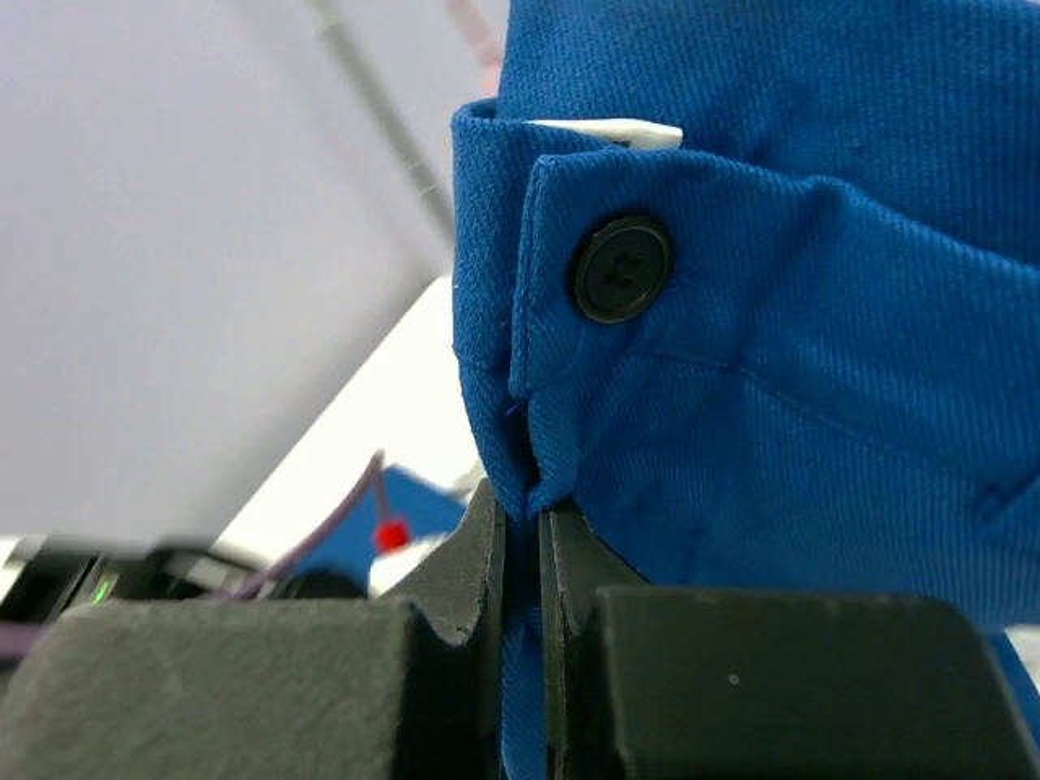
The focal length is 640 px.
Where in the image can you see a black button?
(621, 268)
